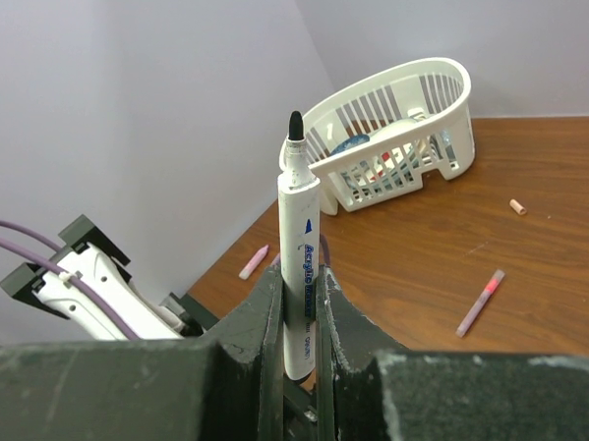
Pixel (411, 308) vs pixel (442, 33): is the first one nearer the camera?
Yes.

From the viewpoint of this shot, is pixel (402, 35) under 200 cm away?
Yes.

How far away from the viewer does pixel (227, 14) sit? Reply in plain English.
The depth is 92 cm.

